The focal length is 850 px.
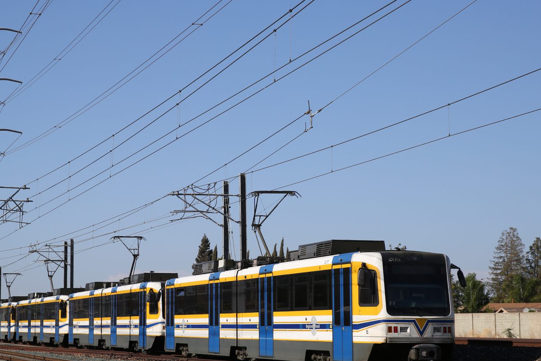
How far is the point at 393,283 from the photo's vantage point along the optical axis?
67.4 feet

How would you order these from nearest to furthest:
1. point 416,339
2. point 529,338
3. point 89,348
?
point 416,339 < point 529,338 < point 89,348

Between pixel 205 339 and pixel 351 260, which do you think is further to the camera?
pixel 205 339

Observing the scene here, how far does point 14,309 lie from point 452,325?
1766 inches

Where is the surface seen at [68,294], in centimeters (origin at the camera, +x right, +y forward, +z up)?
(-1140, 4725, -645)

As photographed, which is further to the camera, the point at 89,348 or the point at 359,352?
the point at 89,348

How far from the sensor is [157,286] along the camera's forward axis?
111 feet

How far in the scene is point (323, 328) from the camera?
72.1ft

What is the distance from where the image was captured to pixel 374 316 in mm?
20374

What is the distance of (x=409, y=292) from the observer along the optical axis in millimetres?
20771

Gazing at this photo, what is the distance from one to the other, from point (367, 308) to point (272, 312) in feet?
15.2

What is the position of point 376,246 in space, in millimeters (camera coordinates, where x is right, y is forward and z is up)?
(2870, 23215, -1803)

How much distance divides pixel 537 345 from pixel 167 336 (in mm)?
13698

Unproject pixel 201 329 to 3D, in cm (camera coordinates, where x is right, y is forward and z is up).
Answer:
(-240, 2935, -519)

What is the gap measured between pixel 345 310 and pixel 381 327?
1227mm

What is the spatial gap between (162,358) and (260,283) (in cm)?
802

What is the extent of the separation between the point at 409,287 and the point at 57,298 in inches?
1261

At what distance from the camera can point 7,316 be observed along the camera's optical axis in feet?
203

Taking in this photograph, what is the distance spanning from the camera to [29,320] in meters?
54.8

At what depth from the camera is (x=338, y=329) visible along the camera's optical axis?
2141cm

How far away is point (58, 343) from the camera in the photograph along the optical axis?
50827mm

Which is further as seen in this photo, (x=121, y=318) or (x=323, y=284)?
(x=121, y=318)

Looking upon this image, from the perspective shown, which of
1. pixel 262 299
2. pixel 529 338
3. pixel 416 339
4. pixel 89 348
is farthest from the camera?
pixel 89 348
